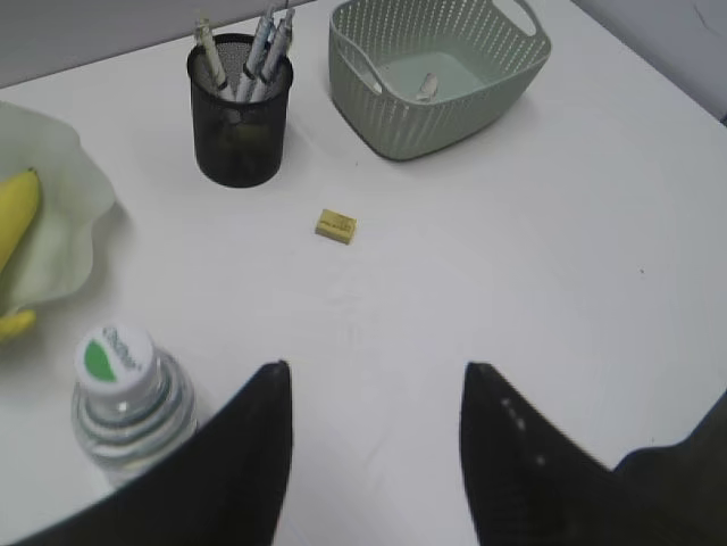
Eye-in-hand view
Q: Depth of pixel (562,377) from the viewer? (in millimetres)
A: 467 mm
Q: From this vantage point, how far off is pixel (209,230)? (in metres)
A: 0.473 m
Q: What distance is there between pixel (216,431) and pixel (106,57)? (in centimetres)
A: 56.5 cm
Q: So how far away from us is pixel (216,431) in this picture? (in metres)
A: 0.088 m
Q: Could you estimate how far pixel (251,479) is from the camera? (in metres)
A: 0.086 m
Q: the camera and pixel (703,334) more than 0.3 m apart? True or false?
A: True
